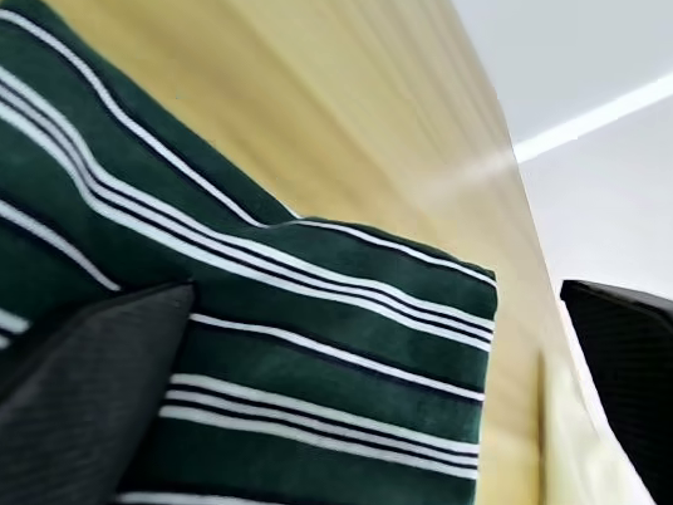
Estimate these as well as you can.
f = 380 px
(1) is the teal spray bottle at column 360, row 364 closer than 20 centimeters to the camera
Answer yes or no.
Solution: not in frame
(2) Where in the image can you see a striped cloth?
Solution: column 310, row 315
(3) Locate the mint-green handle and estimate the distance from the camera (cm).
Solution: no mint-green handle visible
